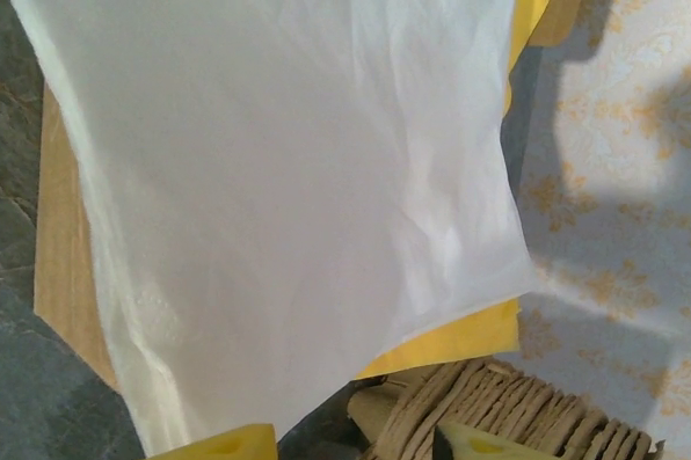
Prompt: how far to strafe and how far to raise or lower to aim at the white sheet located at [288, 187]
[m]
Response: Move 0.018 m to the left and 0.042 m up.

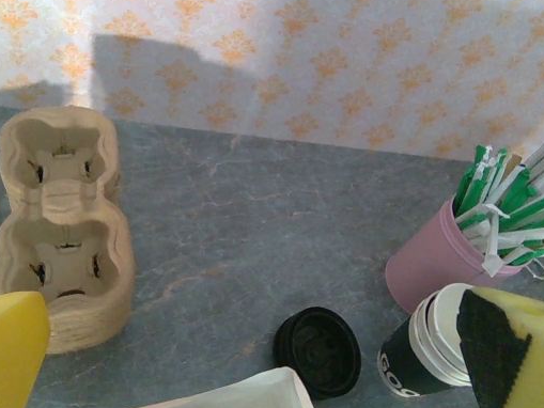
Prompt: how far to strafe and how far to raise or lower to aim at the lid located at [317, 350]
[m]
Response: Move 0.075 m to the right and 0.321 m down.

